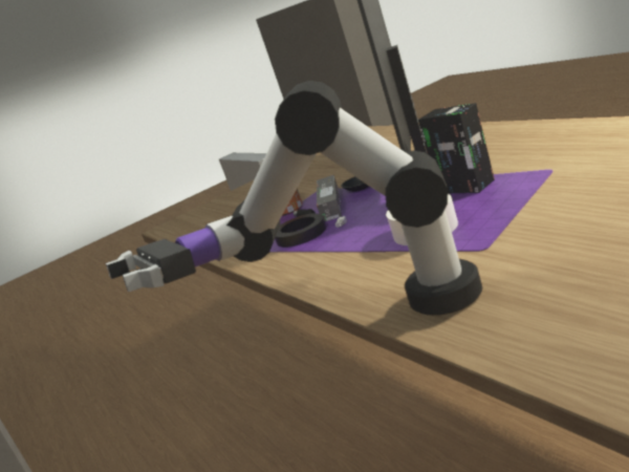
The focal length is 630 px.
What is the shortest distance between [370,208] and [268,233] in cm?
40.8

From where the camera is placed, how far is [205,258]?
0.95 metres

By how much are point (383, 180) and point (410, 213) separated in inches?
2.11

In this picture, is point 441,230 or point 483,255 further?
point 483,255

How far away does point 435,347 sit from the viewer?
0.77 metres

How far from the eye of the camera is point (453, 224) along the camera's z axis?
3.512 ft

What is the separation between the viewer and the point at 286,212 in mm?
1463

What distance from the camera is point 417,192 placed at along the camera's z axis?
77.7cm

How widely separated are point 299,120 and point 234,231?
10.48 inches

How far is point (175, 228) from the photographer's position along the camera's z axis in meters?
1.70

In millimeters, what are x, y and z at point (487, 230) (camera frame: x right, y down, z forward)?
(285, -10, 1026)

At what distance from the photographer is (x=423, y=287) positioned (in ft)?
2.77

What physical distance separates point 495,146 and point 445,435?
2.825 feet

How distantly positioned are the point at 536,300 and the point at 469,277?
0.09 metres

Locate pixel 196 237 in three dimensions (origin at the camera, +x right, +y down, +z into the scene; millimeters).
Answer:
(-177, 2, 944)

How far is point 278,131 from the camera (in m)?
0.76

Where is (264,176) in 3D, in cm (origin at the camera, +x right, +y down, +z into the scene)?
(-6.9, -8.2, 87.0)

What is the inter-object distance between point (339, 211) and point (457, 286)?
1.770 feet

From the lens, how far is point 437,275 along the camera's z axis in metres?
0.83
